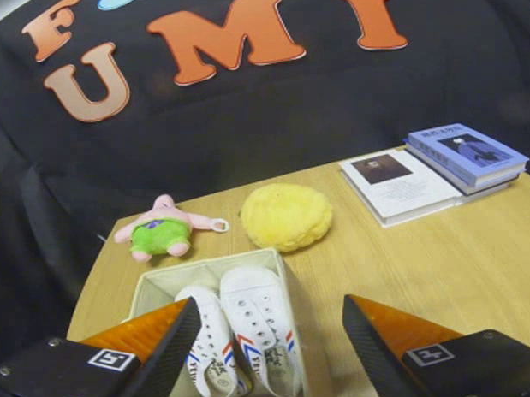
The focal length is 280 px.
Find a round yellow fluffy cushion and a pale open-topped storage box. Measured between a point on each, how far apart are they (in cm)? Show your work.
Round yellow fluffy cushion: pixel (286, 214), depth ≈ 46.3 cm
Pale open-topped storage box: pixel (195, 274), depth ≈ 32.7 cm
Gap in the image plane ≈ 14.3 cm
Depth gap = 46.3 − 32.7 = 13.6 cm
Total distance = √(gap in the image plane² + depth gap²) = √(14.3² + 13.6²) = 19.7 cm
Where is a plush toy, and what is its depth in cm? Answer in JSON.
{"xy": [157, 233], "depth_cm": 54.1}
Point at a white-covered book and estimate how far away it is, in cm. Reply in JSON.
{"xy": [404, 192], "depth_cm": 52.5}
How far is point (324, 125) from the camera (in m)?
0.793
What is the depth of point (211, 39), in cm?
62.5
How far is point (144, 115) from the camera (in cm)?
75.2
